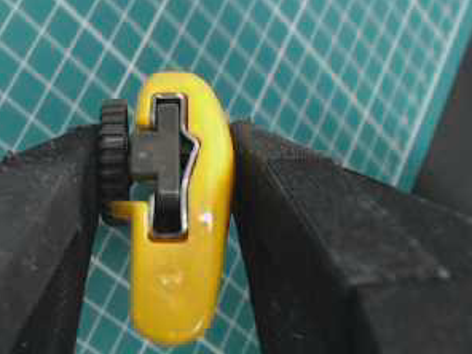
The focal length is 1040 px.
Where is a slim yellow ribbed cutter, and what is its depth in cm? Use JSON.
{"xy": [179, 147], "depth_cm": 13.6}
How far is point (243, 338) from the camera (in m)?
0.286
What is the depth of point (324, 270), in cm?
10.2
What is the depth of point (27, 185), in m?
0.112
